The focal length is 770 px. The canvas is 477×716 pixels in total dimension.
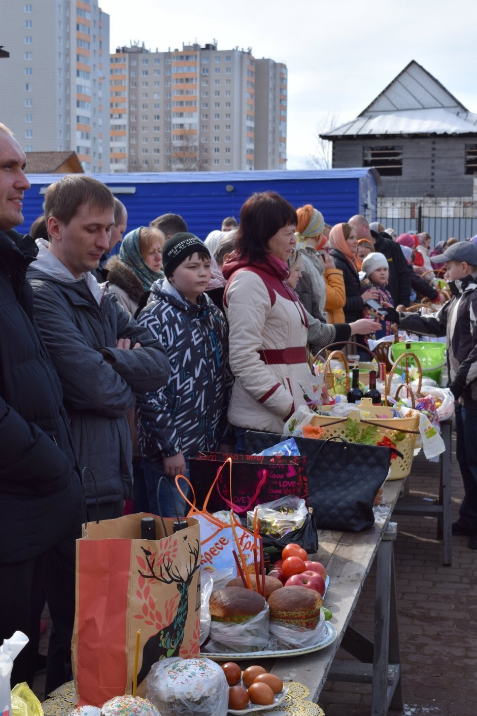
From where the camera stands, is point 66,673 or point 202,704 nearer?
point 202,704

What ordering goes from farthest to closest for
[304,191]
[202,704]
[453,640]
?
[304,191] > [453,640] > [202,704]

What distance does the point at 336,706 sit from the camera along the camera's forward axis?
333 cm

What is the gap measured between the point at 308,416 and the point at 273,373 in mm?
445

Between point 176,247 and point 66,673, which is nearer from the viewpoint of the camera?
point 66,673

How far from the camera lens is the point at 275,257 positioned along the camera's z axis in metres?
3.74

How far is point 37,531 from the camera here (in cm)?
204

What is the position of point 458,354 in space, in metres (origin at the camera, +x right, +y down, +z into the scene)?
(1.49, -0.03, 5.19)

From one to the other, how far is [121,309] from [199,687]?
180 cm

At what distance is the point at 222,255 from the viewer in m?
5.00

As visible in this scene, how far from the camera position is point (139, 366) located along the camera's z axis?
8.83ft

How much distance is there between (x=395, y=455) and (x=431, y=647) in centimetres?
128

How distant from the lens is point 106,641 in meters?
1.46

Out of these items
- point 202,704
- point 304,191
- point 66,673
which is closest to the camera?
point 202,704

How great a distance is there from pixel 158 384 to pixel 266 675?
4.58 ft

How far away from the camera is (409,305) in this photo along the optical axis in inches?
369

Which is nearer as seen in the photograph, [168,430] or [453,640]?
[168,430]

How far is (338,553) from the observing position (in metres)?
2.47

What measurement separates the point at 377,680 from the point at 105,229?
1894 mm

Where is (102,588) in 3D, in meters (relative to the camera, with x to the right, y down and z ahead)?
(-0.26, 0.44, 1.47)

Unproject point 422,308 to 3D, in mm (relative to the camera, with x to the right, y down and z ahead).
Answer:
(1796, -483, 7500)

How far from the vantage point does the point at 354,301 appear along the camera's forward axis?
7148mm

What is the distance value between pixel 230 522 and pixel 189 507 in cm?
129
